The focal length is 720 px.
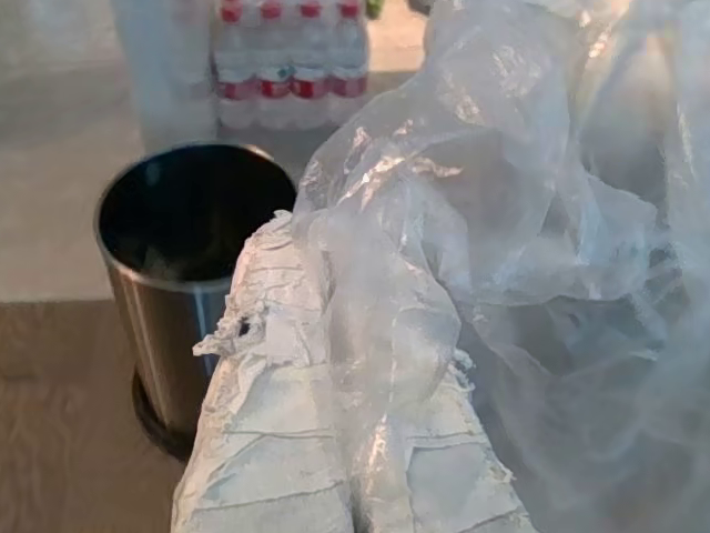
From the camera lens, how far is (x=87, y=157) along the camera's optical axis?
3.764 feet

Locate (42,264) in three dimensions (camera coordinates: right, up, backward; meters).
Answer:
(-0.446, 0.003, -0.980)

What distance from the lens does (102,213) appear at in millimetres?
638

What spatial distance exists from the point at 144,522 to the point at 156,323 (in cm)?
25.8

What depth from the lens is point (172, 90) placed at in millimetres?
753

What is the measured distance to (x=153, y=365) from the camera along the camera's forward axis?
69.2 centimetres

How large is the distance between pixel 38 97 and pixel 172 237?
0.685m

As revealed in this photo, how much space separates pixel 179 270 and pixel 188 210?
74mm

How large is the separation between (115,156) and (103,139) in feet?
0.195

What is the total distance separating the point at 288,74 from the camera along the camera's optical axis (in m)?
1.144

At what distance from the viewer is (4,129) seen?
1.194 metres

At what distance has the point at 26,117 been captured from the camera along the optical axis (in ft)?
3.988

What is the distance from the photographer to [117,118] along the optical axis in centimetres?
121.9

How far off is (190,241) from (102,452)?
26.5cm

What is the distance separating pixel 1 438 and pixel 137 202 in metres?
0.346

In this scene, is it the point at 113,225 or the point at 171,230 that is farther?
the point at 171,230

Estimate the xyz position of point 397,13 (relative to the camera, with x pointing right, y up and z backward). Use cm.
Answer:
(8.0, 51.1, -149.3)

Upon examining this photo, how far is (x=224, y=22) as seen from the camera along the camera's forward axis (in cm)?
108.9

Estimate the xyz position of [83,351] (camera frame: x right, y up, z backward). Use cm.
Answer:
(-34.9, -10.9, -88.6)

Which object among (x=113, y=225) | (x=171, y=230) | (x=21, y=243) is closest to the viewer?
(x=113, y=225)

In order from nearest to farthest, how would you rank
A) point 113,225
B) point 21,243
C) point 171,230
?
point 113,225 < point 171,230 < point 21,243

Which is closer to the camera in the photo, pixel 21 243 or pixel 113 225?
pixel 113 225
